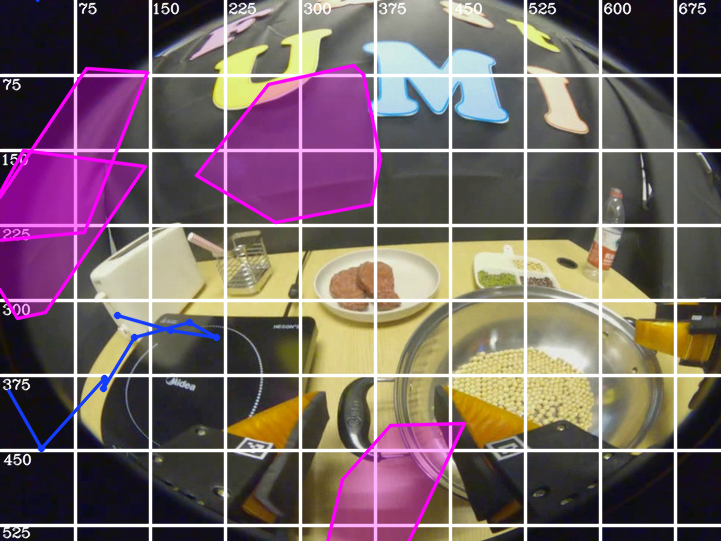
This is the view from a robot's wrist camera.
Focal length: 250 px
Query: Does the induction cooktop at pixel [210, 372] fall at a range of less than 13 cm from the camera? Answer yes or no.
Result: no
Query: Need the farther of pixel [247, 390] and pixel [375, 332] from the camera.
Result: pixel [375, 332]
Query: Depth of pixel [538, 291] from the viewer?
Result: 22.6 cm
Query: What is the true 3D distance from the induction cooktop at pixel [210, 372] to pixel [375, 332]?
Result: 22.1 cm
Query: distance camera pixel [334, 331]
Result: 32.9 cm
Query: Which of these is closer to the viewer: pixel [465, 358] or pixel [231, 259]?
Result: pixel [465, 358]
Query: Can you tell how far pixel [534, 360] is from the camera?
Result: 20.5 cm
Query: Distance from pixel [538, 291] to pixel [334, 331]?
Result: 27.7 cm
